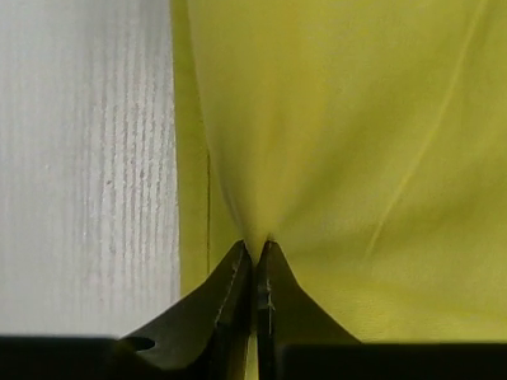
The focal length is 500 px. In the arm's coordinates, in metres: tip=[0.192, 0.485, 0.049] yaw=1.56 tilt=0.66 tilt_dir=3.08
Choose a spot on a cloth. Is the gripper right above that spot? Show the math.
Cloth: at (444, 76)
Spot straight below the gripper: (256, 226)
Error right in the picture: about 0.071 m
Error up in the picture: about 0.053 m
Picture right, in the arm's axes = (cos(yaw), sin(yaw)) = (cos(1.56), sin(1.56)) = (0.011, 1.000)
Picture up, in the arm's axes = (-sin(yaw), cos(yaw)) = (-1.000, 0.011)
Move = error right * picture right + error up * picture up = 0.071 * (0.011, 1.000) + 0.053 * (-1.000, 0.011) = (-0.052, 0.072) m
Goal = tip + move = (0.192, 0.485) + (-0.052, 0.072) = (0.140, 0.557) m
Distance to move = sqrt((-0.052)^2 + 0.072^2) = 0.089 m
Lined up (within 0.02 m)? 0.089 >= 0.02, so no
